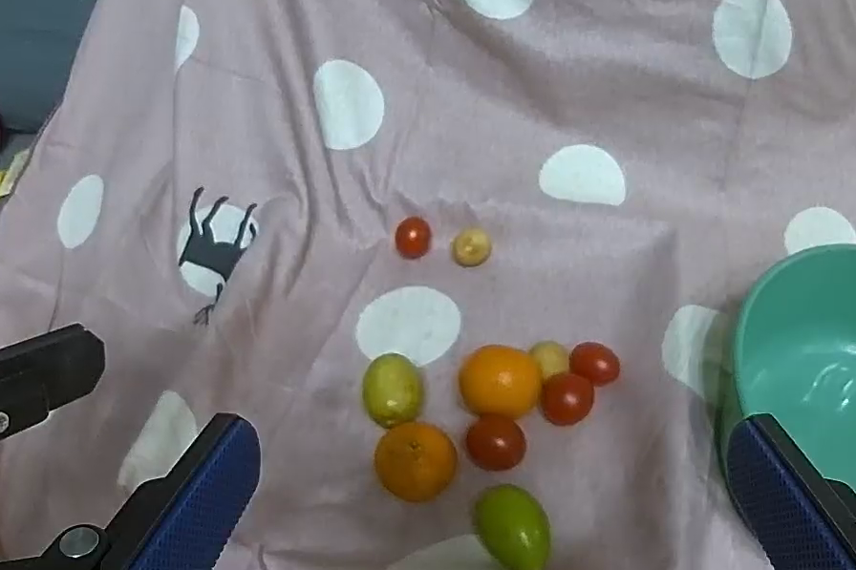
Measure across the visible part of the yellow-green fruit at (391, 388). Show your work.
True size ≈ 3.3 cm
Opposite edges: (362, 395), (420, 383)
Size in pixels = √((420 − 362)² + (395 − 383)²) = 59 px
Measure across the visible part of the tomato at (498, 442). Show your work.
True size ≈ 3.2 cm
Opposite edges: (464, 442), (525, 442)
Size in pixels = 525 − 464 = 61 px
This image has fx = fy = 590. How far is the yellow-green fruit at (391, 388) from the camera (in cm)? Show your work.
Distance from the camera = focal length × true size ÷ size in pixels = 590 × 3.3 ÷ 59 = 33.0 cm
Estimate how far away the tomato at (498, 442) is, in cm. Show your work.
Distance from the camera = focal length × true size ÷ size in pixels = 590 × 3.2 ÷ 61 = 31.0 cm
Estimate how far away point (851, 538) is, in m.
0.065
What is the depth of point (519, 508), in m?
0.255
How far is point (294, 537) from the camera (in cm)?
24.8
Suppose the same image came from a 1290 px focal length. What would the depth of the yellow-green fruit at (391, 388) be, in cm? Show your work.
Distance from the camera = focal length × true size ÷ size in pixels = 1290 × 3.3 ÷ 59 = 72.2 cm
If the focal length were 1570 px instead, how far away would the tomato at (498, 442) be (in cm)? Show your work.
Distance from the camera = focal length × true size ÷ size in pixels = 1570 × 3.2 ÷ 61 = 82.4 cm
